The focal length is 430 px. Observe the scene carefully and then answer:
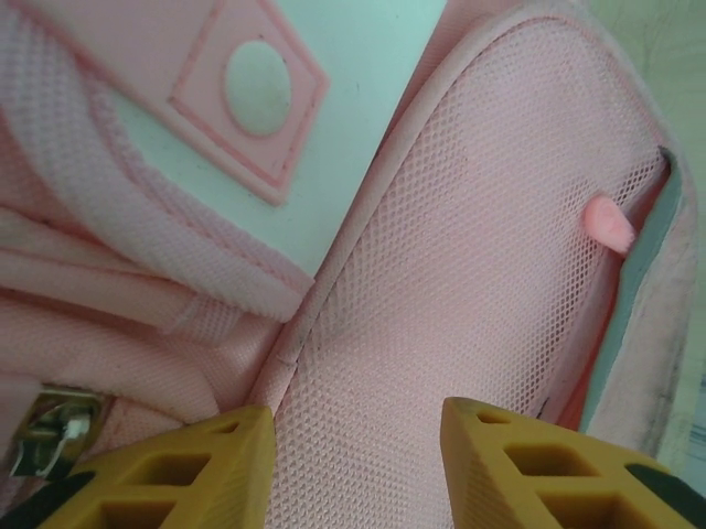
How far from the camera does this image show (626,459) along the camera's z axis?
0.065m

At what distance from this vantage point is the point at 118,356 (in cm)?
6.7

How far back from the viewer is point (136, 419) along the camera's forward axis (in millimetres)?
71

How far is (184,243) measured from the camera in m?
0.062

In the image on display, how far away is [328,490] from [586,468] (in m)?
0.060

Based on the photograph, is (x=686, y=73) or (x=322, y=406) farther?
(x=686, y=73)

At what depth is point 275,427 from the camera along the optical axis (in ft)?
0.297

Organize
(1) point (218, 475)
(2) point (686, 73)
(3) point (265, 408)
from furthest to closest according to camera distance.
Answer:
(2) point (686, 73), (3) point (265, 408), (1) point (218, 475)

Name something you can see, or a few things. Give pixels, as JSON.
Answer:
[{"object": "pink mesh panel", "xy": [474, 265]}]

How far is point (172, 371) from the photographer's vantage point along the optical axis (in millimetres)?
74

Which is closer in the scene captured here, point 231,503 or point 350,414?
point 231,503

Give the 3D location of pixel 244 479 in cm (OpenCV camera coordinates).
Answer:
(-1.8, 3.7, 7.2)

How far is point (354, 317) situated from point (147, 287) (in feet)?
0.149

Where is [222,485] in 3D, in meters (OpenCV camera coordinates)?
(-0.018, 0.033, 0.062)

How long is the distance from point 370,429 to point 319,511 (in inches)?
0.86

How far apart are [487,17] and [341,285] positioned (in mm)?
77

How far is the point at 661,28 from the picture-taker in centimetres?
31.3

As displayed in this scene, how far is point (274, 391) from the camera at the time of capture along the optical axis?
8.9cm
